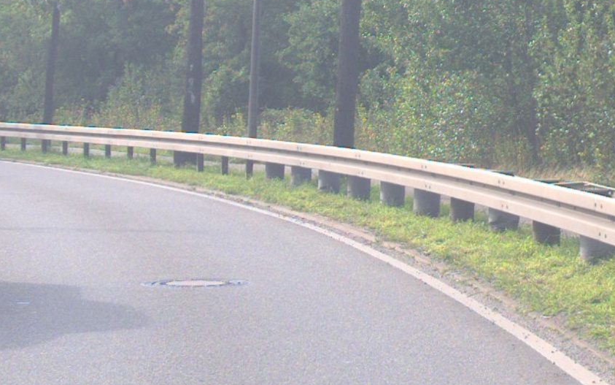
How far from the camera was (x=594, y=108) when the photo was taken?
4270 cm

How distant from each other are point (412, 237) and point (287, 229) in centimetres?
336

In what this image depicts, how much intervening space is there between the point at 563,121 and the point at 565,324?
27.6 m

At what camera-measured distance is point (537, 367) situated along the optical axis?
1337cm

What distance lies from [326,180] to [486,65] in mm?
11957

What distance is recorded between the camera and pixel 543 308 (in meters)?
16.5

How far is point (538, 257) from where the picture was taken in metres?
19.4

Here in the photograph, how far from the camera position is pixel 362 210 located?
2765 centimetres

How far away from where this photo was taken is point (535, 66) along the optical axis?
4673 cm

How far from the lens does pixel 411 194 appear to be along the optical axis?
2819 cm

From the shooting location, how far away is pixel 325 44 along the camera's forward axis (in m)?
72.4

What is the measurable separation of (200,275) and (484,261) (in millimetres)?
2266

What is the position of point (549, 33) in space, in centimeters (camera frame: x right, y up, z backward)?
(434, 282, -4459)

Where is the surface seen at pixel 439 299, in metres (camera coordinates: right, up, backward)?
(0.93, -0.75, -17.69)

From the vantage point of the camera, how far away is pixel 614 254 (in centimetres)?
1821

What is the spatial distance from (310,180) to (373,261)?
13.0 m

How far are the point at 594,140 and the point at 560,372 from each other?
3003 centimetres

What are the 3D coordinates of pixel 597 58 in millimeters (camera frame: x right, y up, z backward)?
(5351, 2446, -45910)
